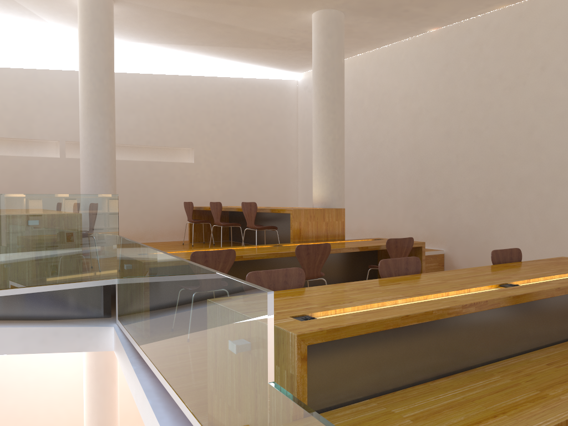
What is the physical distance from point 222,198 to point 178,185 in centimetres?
86

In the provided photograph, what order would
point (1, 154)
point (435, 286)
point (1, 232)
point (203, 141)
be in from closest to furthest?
1. point (435, 286)
2. point (1, 232)
3. point (1, 154)
4. point (203, 141)

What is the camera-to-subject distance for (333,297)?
243cm

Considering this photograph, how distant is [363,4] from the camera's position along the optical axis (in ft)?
20.2

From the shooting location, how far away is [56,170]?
24.8 ft

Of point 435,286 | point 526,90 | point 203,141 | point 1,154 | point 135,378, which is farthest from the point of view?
point 203,141

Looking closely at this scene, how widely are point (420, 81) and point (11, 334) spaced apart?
238 inches

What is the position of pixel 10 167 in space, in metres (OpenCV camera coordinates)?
(-4.03, -0.67, 7.24)

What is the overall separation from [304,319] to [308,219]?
3.67 m

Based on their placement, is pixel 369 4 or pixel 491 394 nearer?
pixel 491 394

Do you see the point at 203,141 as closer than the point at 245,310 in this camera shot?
No

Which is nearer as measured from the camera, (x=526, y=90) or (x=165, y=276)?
(x=165, y=276)

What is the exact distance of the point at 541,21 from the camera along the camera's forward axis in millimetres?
5670

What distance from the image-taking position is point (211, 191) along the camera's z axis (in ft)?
29.4

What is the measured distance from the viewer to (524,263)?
3701mm

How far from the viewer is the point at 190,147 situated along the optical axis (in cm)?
873

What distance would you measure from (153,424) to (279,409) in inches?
69.2

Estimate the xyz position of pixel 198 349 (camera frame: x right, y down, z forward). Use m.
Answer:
(-0.41, 0.66, 2.40)

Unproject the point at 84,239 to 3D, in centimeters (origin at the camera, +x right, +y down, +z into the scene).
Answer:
(-176, 24, 433)

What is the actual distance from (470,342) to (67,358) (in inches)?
279

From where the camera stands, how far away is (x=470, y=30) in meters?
6.47

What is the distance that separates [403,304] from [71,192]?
671 cm

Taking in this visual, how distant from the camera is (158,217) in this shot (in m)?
8.44
